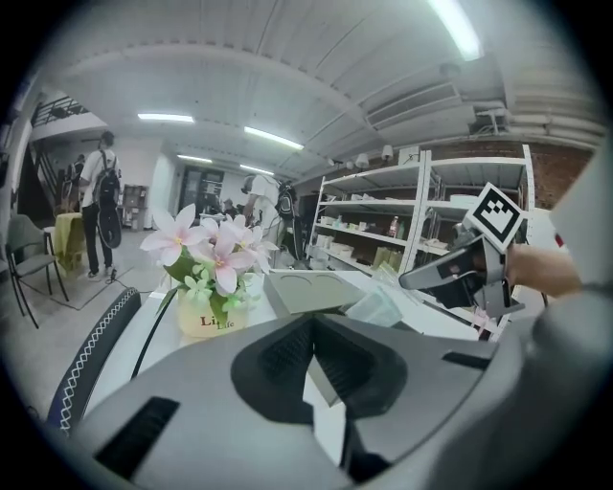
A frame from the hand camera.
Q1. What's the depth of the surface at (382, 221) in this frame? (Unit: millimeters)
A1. The surface at (382, 221) lies at roughly 2223 mm from the camera.

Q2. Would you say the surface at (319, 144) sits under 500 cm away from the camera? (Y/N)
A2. Y.

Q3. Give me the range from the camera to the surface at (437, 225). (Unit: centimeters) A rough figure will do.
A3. The surface at (437, 225) is at a depth of 145 cm.

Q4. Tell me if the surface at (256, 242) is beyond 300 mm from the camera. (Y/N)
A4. N.

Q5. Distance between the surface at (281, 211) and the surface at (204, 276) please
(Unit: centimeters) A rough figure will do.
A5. A string stretched from the surface at (281, 211) to the surface at (204, 276) would measure 133 cm.

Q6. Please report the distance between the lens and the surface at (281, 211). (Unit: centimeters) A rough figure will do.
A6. The camera is separated from the surface at (281, 211) by 140 cm.

